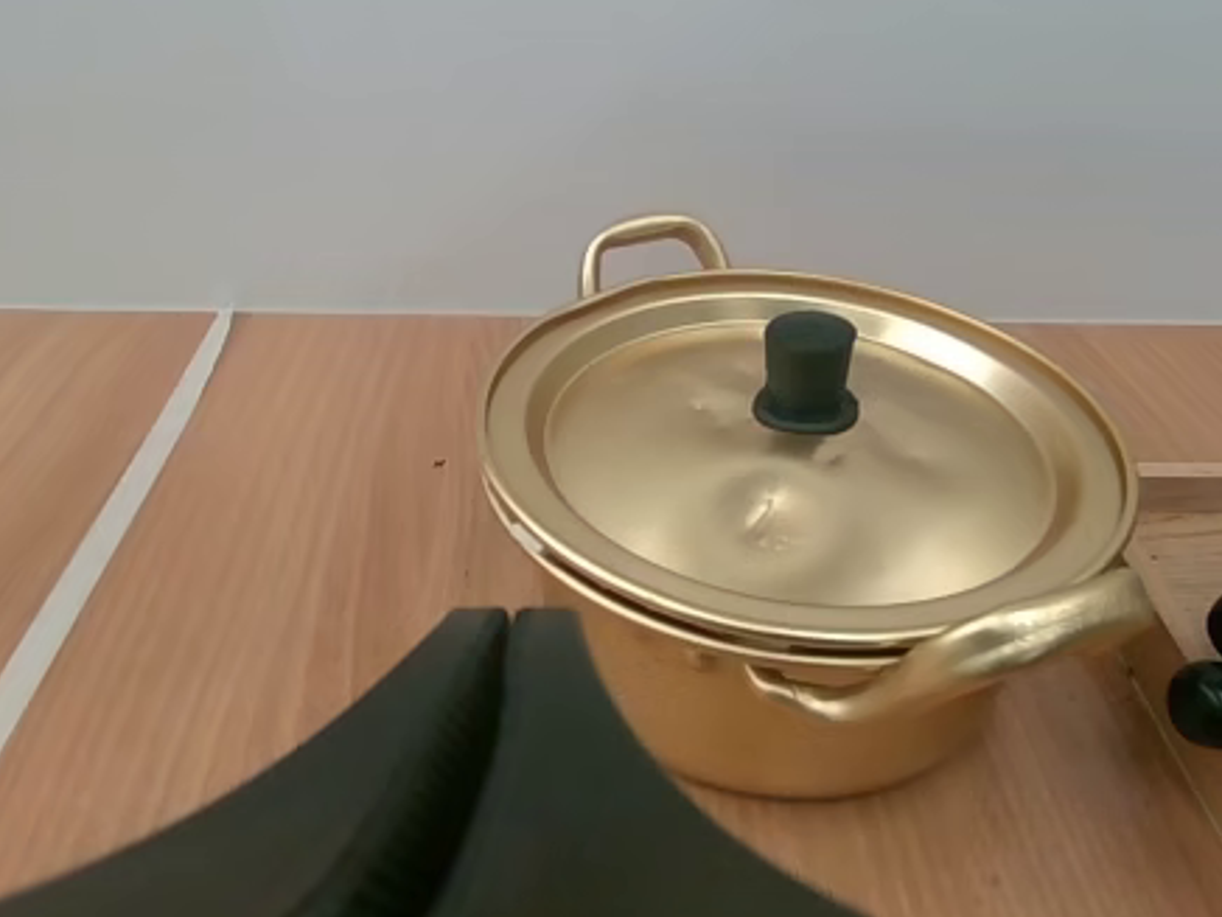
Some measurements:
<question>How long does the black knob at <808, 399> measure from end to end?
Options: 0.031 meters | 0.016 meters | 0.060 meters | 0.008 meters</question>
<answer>0.031 meters</answer>
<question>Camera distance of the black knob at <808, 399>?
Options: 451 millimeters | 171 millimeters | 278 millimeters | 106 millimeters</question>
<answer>278 millimeters</answer>
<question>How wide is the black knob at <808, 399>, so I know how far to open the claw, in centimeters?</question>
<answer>2.0 centimeters</answer>
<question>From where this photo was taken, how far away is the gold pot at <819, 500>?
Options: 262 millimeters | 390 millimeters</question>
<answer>262 millimeters</answer>
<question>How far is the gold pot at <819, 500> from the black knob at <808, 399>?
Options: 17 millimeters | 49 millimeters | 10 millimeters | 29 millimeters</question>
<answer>29 millimeters</answer>
